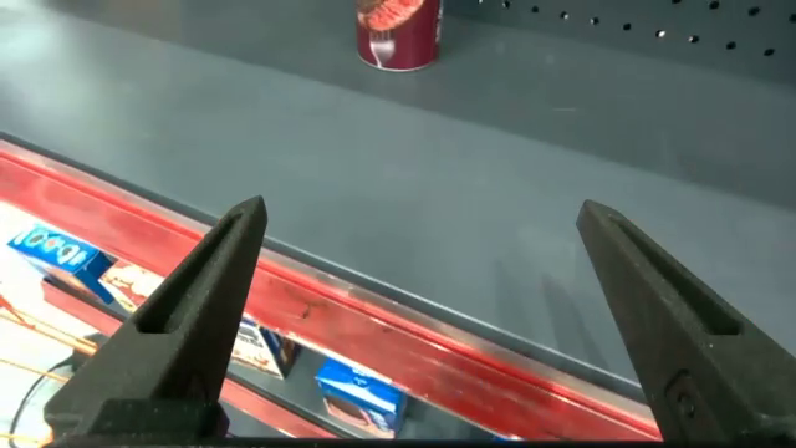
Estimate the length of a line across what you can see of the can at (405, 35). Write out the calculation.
Physical size ~ 5.6 cm
Edge pixels: (357, 35), (439, 35)
Size in the image = 439 - 357 = 82 px
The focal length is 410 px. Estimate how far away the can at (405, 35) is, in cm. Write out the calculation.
Depth = focal length * physical size / size in the image = 410 * 5.6 / 82 = 28.0 cm
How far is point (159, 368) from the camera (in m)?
0.067
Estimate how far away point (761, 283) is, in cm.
16.5
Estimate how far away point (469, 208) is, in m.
0.193
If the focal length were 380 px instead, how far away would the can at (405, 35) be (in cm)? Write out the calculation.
Depth = focal length * physical size / size in the image = 380 * 5.6 / 82 = 26.0 cm
